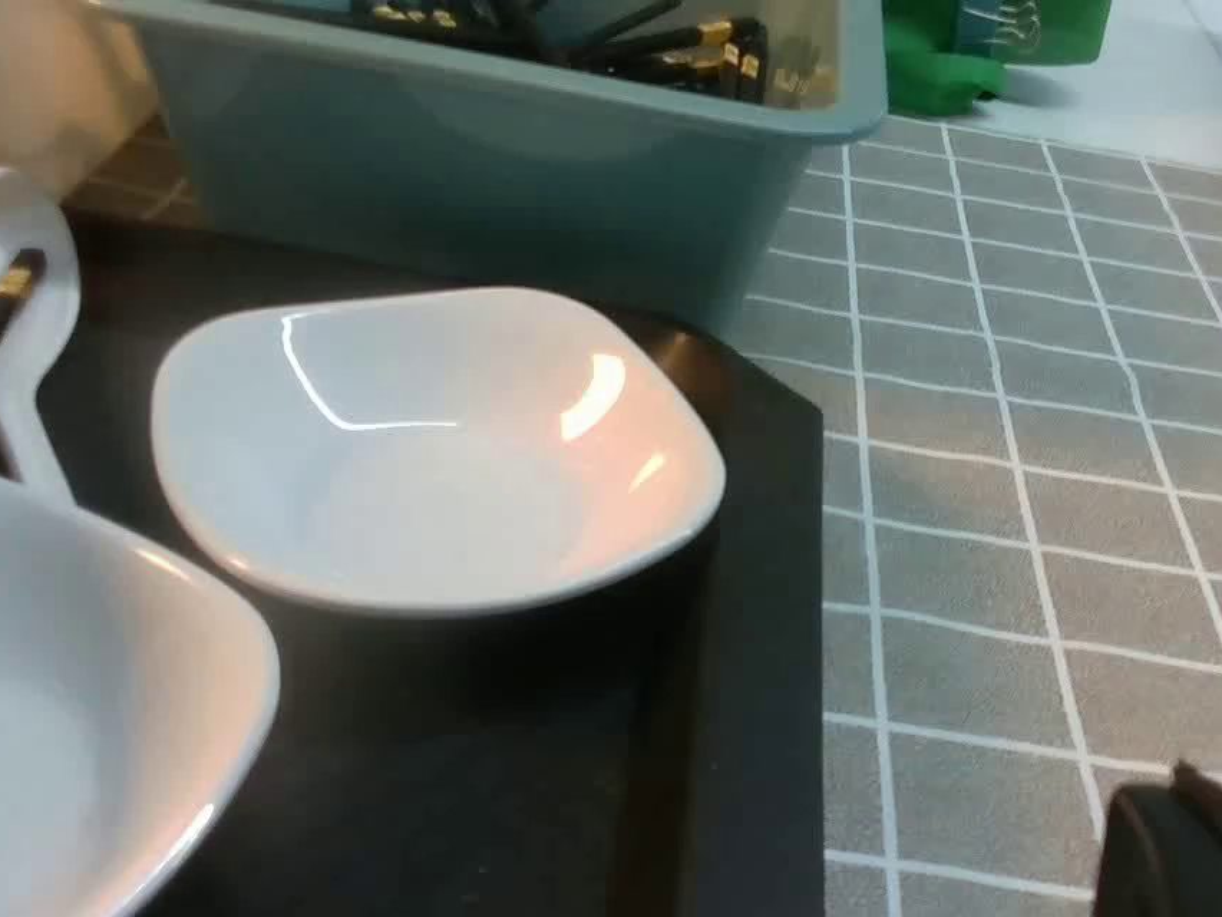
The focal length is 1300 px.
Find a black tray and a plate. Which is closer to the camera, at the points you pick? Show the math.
Black tray: pixel (515, 848), depth ≈ 27.4 cm
Plate: pixel (439, 454), depth ≈ 36.2 cm
Compare the depths: 27.4 < 36.2
Closer to the camera: black tray
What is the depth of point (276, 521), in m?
0.324
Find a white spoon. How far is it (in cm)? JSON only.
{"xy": [5, 217], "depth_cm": 36.5}
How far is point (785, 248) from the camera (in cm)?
52.2
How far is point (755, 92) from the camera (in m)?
0.560
